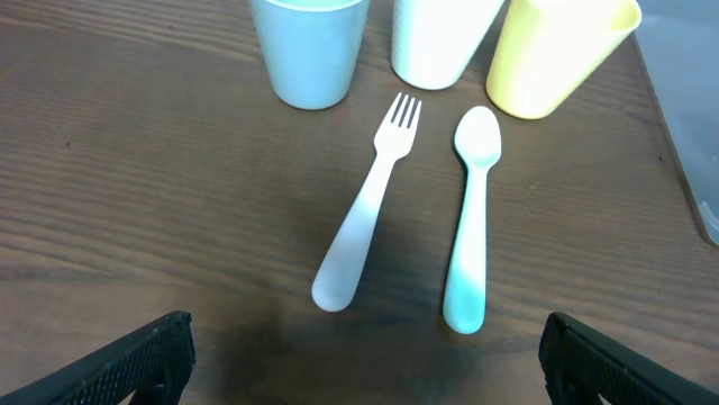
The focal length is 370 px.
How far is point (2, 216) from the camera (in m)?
0.20
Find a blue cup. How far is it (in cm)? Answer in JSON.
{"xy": [310, 29], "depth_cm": 19.7}
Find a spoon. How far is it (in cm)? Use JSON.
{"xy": [478, 138], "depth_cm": 25.3}
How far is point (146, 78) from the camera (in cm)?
26.2
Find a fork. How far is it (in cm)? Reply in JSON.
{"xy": [335, 282], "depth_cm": 19.4}
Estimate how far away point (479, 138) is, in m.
0.25
